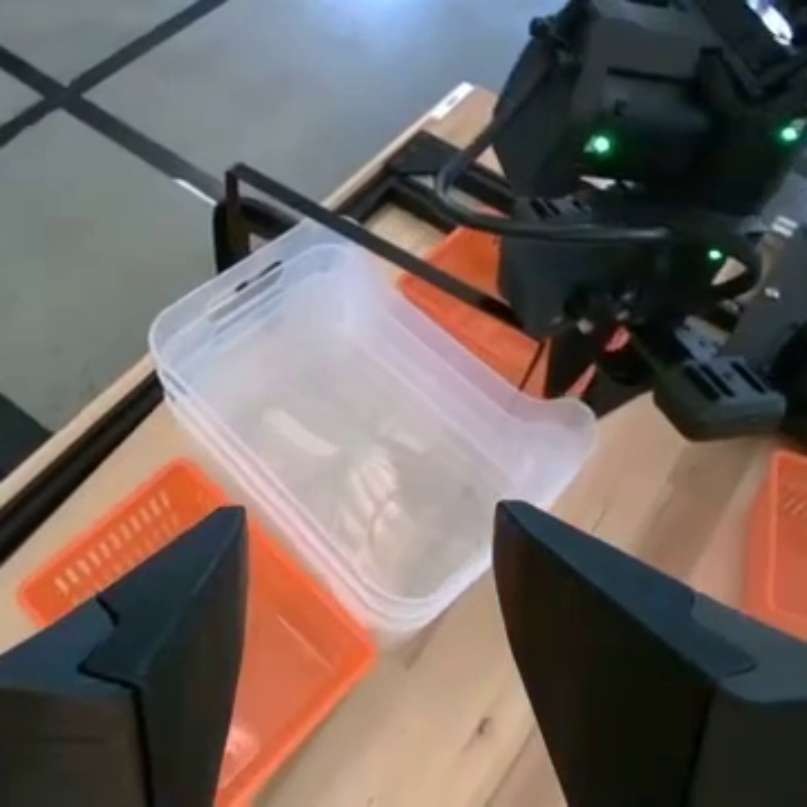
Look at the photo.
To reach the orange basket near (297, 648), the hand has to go left.
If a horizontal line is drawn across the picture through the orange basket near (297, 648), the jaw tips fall above it.
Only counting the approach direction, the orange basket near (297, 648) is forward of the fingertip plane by 248 mm.
